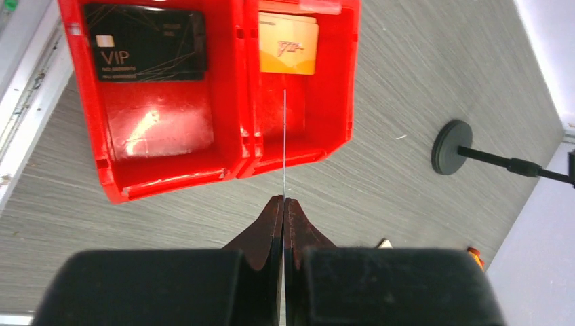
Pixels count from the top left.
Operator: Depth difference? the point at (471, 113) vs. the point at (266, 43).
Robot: How much farther the point at (471, 113) is than the point at (266, 43) from the camera: 0.279 metres.
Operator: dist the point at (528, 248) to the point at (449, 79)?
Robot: The distance of the point at (528, 248) from the point at (449, 79) is about 0.683 metres.
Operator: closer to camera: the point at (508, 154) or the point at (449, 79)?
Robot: Looking at the point at (508, 154) and the point at (449, 79), the camera sits closer to the point at (449, 79).
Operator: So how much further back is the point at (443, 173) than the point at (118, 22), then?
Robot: From the camera, the point at (443, 173) is more distant than the point at (118, 22) by 0.330 metres.
